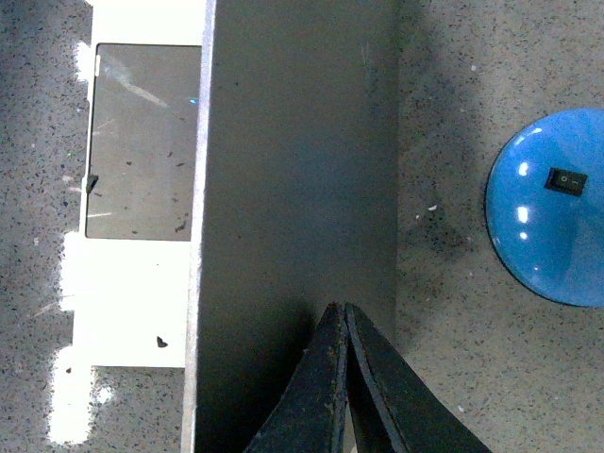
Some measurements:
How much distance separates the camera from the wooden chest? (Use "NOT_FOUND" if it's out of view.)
NOT_FOUND

